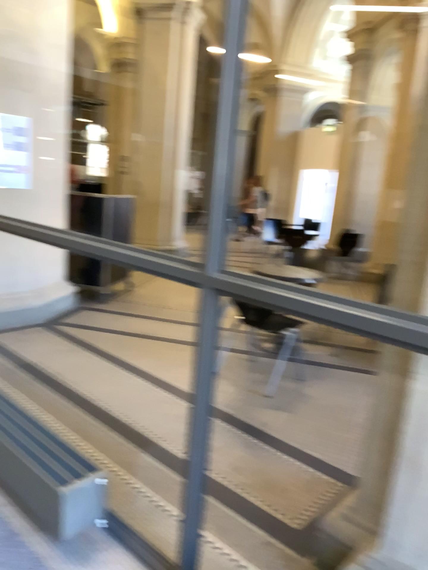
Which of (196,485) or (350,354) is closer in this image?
(196,485)

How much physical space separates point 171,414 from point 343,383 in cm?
140

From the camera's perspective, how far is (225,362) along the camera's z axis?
154 inches

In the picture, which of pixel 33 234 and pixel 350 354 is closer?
pixel 33 234

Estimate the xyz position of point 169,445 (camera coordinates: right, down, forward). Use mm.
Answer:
(-249, 886, 2625)

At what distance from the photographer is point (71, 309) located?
4898mm

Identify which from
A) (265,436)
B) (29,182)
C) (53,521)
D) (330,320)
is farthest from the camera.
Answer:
(29,182)

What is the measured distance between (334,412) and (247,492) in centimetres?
108

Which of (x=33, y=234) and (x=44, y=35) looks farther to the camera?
(x=44, y=35)

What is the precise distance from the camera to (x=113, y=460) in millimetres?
2477

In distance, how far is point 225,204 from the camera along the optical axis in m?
1.37

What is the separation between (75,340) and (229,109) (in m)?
3.20

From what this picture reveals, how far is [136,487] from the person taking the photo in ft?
7.41

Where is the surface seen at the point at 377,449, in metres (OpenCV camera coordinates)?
(0.59, 0.60, 1.74)

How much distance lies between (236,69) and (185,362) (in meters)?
2.78

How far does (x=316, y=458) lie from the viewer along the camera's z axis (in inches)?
103

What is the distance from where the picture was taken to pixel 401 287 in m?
1.71

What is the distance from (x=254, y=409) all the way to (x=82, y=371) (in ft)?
4.22

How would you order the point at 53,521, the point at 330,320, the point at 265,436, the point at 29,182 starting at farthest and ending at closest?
the point at 29,182
the point at 265,436
the point at 53,521
the point at 330,320

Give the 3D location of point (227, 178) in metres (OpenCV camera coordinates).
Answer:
(0.04, -0.30, 1.36)

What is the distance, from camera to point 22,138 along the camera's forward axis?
411cm

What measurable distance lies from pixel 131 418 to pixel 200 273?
173 cm

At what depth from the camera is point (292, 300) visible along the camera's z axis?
4.05 feet
